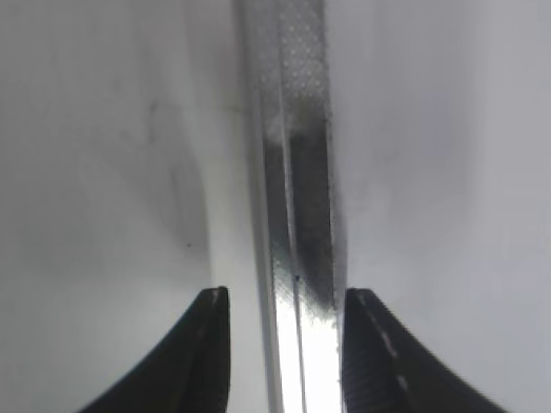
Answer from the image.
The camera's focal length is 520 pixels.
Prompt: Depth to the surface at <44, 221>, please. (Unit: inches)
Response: 4.9 inches from the camera.

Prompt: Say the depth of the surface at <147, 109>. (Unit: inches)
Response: Estimated at 4.7 inches.

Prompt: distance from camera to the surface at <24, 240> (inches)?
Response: 5.0 inches from the camera.

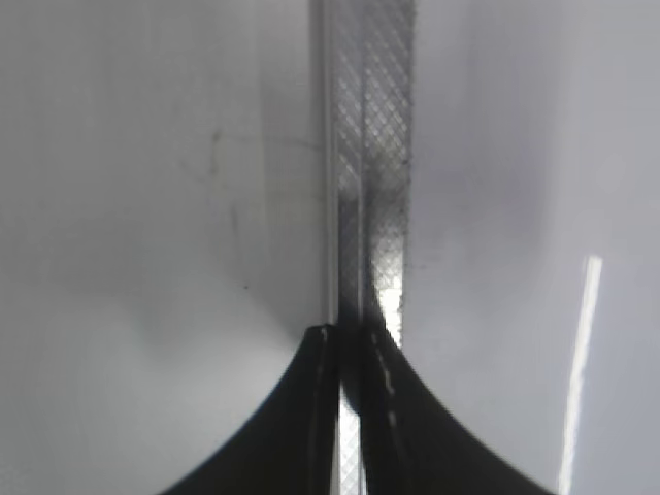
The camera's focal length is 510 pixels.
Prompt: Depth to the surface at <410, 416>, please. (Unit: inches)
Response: 3.2 inches from the camera.

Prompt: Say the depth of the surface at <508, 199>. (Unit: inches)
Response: Estimated at 4.5 inches.

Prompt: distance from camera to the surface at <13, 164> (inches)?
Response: 4.0 inches from the camera.

